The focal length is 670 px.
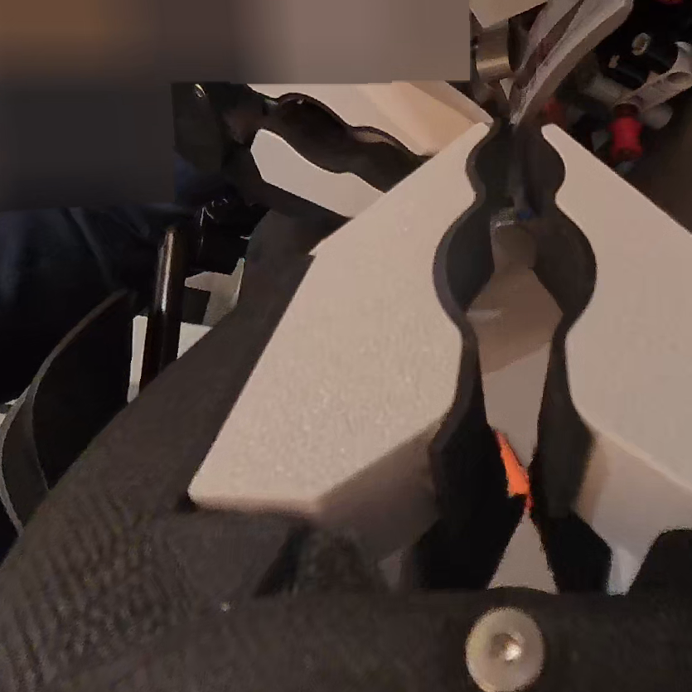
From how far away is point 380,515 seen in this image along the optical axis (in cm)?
7.4

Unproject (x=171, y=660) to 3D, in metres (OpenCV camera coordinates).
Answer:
(-0.011, 0.021, 0.060)

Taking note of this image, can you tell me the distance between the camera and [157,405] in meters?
0.083

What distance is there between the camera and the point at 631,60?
5.10 inches

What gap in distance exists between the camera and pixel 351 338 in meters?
0.085

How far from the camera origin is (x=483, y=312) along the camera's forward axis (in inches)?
8.52

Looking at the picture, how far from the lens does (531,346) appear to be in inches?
7.62

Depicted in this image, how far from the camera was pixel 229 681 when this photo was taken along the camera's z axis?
5.8cm

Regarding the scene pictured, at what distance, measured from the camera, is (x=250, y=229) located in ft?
1.364

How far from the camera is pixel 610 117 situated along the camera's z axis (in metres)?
0.139
